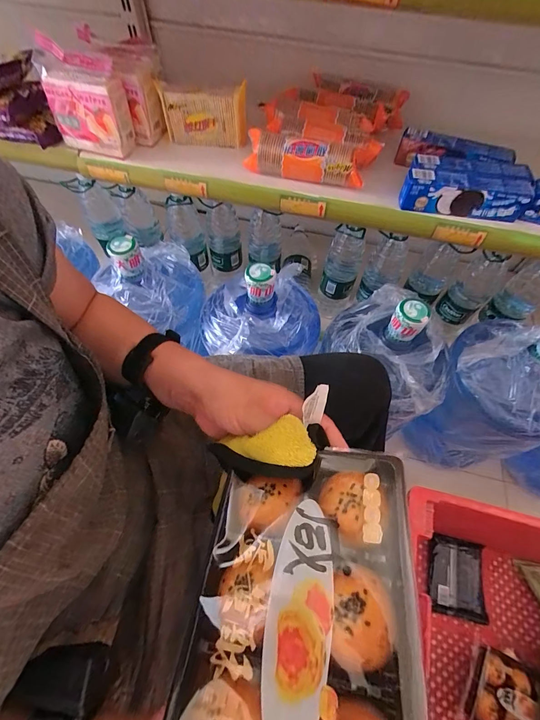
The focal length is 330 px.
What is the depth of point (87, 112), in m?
0.588
